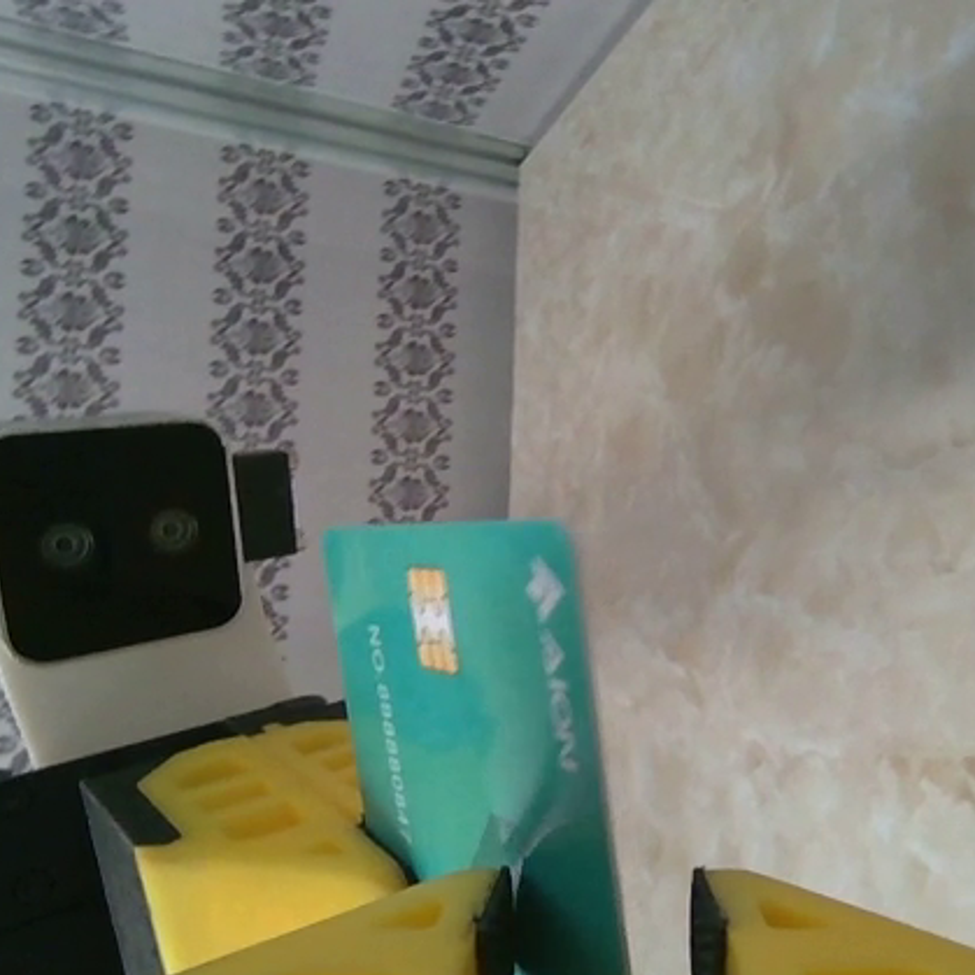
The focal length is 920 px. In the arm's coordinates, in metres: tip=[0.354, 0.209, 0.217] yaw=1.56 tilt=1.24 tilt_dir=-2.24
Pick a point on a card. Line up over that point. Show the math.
Card: pixel (471, 675)
Going straight down, the gripper lands at: (604, 914)
Offset right in the image ≈ 0.000 m
Offset up in the image ≈ 0.024 m
Image right, in the arm's axes = (cos(yaw), sin(yaw)) = (cos(1.56), sin(1.56)) = (0.011, 1.000)
Image up, in the arm's axes = (-sin(yaw), cos(yaw)) = (-1.000, 0.011)
Move = offset right × image right + offset up × image up = 0.000 × (0.011, 1.000) + 0.024 × (-1.000, 0.011) = (-0.024, 0.000) m
Target = tip + move = (0.354, 0.209) + (-0.024, 0.000) = (0.330, 0.209) m
Length of the move = √((-0.024)² + 0.000²) = 0.024 m
Lined up to begin with (within 0.02 m)? 0.024 ≥ 0.02, so no
